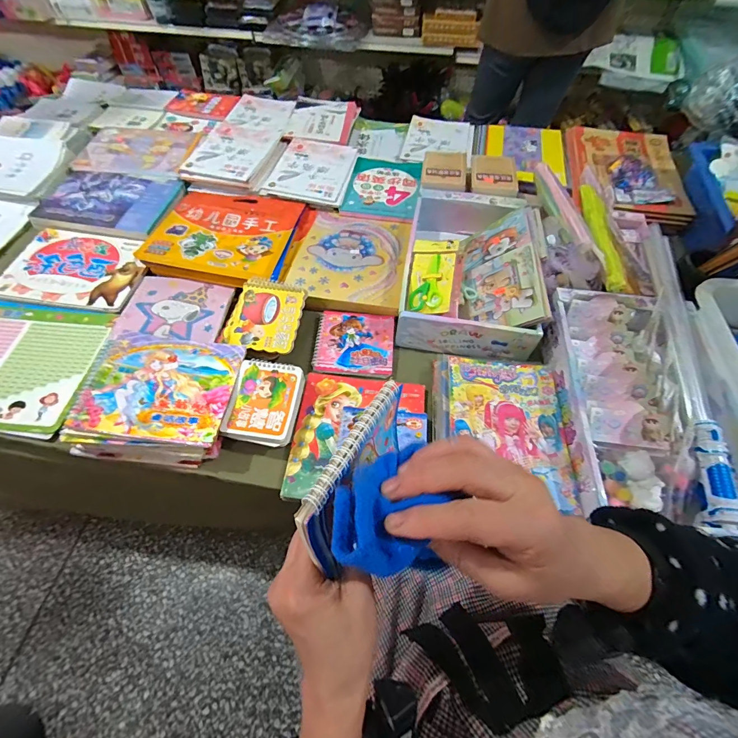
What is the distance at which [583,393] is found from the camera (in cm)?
57.2

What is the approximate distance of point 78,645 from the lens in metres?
0.888

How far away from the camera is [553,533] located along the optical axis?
0.195 meters

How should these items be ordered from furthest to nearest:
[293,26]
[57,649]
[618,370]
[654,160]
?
[293,26]
[654,160]
[57,649]
[618,370]

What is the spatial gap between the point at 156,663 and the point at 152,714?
9.1 cm

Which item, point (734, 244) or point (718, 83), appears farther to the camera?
point (718, 83)

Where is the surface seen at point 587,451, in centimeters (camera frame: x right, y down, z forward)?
(31.5, 11.8, 53.0)

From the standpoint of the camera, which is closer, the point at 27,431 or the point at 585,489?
the point at 585,489

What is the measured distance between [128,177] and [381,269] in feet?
2.362

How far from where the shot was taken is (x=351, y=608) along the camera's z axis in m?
0.249

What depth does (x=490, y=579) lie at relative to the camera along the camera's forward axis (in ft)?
0.693

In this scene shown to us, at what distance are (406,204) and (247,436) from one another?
2.215 feet

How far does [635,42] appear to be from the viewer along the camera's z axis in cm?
141.6

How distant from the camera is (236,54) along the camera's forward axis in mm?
1770

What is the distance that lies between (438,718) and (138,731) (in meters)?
0.871

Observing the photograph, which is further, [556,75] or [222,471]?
[556,75]

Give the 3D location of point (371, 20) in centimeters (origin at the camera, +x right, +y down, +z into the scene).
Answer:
(1.1, -145.8, 153.8)

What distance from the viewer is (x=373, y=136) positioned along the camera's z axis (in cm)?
114.8

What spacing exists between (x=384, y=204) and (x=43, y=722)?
1.407 m

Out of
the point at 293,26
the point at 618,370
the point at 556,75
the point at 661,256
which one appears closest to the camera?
the point at 618,370

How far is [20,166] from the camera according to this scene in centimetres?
93.7

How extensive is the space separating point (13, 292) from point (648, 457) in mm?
1198

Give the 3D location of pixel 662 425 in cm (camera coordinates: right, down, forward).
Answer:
(42.9, 8.2, 53.6)
